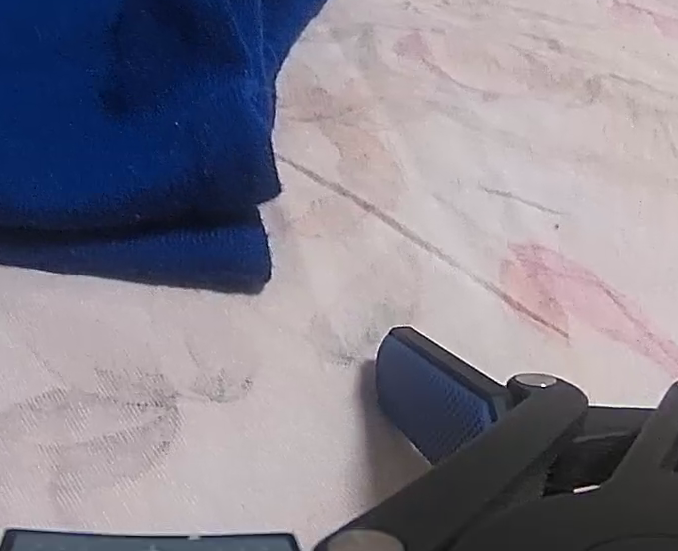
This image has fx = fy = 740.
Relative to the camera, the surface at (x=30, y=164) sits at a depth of 156 mm.
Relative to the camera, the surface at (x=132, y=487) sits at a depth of 128 mm.
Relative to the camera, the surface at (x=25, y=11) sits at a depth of 177 mm.
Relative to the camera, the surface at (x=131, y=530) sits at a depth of 122 mm.
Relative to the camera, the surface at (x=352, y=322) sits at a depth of 167 mm.
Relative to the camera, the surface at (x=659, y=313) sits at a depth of 188 mm.
